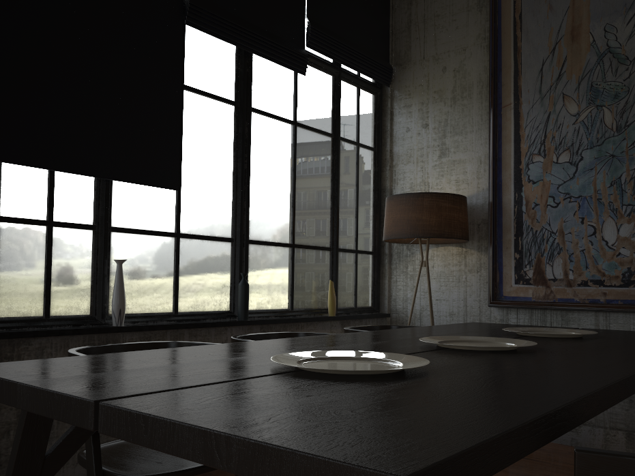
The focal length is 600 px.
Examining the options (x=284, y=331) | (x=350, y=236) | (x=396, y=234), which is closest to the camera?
(x=284, y=331)

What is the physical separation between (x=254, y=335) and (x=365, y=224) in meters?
2.74

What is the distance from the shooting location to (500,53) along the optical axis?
5.42m

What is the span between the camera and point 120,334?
3674 millimetres

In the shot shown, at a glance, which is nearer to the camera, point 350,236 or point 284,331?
point 284,331

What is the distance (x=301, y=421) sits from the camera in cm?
118

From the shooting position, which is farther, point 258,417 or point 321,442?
point 258,417

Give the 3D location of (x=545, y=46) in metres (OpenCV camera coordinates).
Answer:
(1.93, -1.62, 5.17)

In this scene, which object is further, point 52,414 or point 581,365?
point 581,365

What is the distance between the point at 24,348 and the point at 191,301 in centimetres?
122

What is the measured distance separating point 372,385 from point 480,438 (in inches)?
22.5

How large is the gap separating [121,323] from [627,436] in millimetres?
3823

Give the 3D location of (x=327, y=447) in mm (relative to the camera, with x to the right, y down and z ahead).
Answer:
(16, 348, 991)

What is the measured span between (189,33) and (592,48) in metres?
3.18

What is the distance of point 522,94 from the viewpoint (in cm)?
526

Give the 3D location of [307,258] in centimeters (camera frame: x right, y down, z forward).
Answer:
(-8, 17, 523)

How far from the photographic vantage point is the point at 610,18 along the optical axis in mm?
4849

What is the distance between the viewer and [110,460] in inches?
90.2

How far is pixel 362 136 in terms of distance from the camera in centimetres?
593

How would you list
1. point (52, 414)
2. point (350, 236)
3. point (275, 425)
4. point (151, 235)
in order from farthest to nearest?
1. point (350, 236)
2. point (151, 235)
3. point (52, 414)
4. point (275, 425)

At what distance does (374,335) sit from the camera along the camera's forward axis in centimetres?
330

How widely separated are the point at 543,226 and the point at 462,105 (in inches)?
55.6

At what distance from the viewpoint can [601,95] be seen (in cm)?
484
